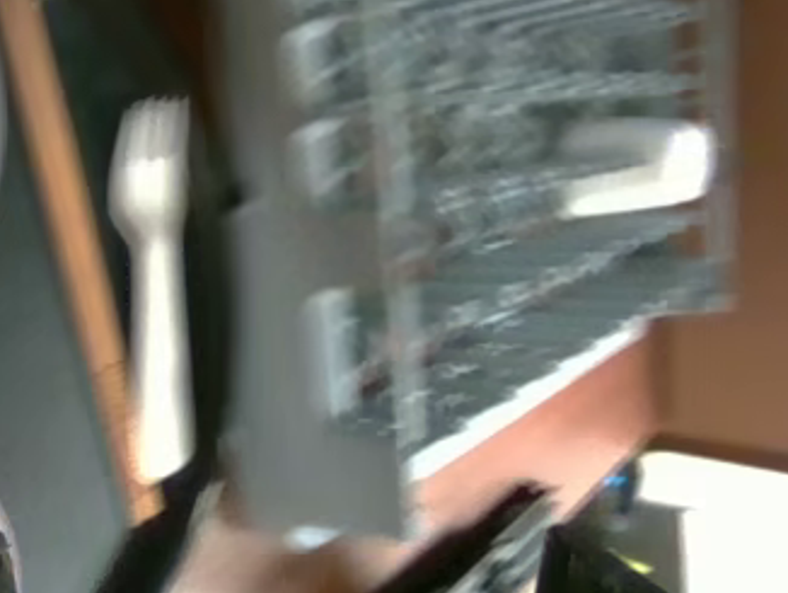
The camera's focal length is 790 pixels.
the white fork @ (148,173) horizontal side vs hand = left
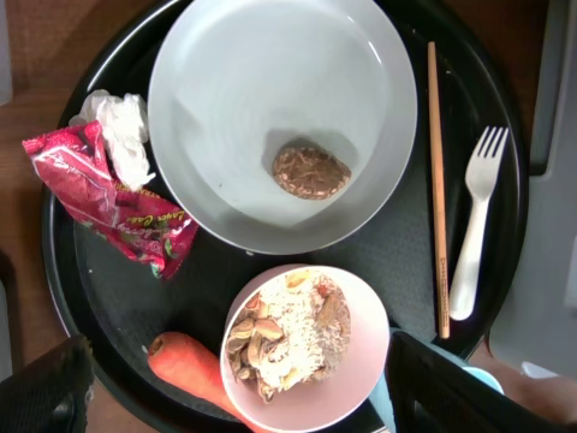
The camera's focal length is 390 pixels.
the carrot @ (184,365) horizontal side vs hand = left
